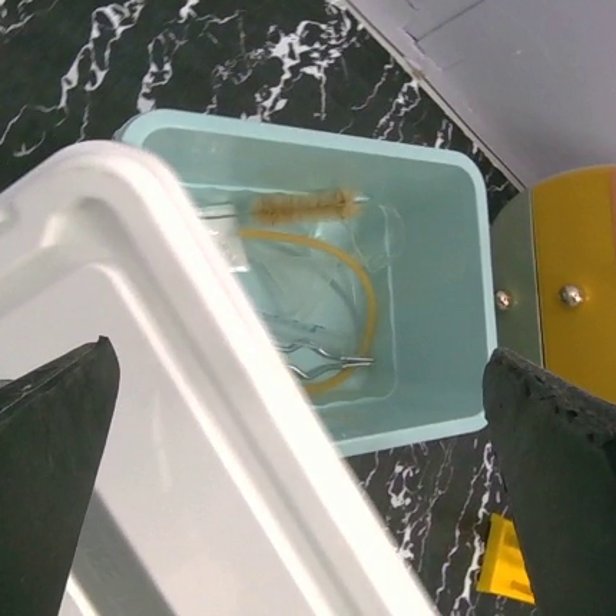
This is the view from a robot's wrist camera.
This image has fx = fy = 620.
Question: Suppose the picture is rotated 270 degrees counterclockwise. Is the teal bin near <416, 368> then in the bottom or top half?
A: bottom B: top
Answer: A

Question: Suppose the image is mirrored so that its top and bottom trade places. Is the teal bin near <416, 368> then on the left or right side?
A: right B: left
Answer: A

